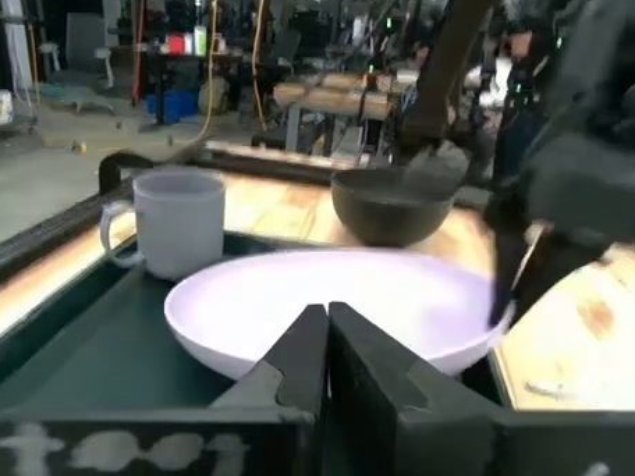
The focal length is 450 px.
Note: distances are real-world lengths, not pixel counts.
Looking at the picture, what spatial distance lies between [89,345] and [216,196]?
169 mm

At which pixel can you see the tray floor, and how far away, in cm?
(93, 354), 33.1 cm

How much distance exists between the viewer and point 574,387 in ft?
1.211

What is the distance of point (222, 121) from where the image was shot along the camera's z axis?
4619 mm

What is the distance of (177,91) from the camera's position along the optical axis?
459.7cm

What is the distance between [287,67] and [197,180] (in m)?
3.961

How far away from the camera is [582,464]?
3.8cm

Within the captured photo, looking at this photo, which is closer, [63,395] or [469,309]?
[63,395]

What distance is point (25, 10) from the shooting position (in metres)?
4.031

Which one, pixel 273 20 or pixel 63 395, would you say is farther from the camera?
pixel 273 20

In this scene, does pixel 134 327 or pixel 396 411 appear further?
pixel 134 327

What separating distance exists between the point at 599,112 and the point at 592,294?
0.328 m

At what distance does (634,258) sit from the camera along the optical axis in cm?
64.2

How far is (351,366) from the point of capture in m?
0.082

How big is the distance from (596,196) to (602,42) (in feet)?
0.292

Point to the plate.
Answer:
(327, 297)

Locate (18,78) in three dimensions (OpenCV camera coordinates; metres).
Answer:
(-2.856, -1.526, 4.127)

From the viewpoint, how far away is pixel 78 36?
4160 millimetres

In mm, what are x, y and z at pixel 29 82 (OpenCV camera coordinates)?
(-2787, -1506, 4191)
